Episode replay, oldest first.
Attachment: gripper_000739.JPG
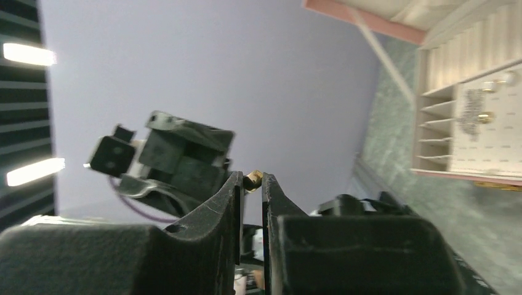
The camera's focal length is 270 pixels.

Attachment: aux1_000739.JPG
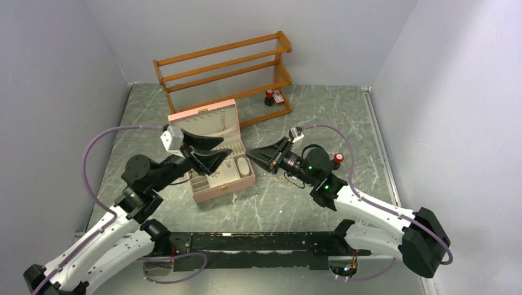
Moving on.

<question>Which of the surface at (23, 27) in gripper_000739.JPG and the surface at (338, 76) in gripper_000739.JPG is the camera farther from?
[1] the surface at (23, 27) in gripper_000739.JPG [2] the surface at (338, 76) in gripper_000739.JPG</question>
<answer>[1]</answer>
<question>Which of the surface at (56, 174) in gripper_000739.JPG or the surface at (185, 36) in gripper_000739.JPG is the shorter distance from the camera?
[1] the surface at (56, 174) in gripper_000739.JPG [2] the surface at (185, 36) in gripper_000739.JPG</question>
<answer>[2]</answer>
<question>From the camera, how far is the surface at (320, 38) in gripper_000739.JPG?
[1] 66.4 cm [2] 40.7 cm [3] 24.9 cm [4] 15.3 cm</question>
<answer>[1]</answer>
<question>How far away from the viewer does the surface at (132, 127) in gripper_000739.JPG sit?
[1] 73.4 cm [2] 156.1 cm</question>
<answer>[1]</answer>
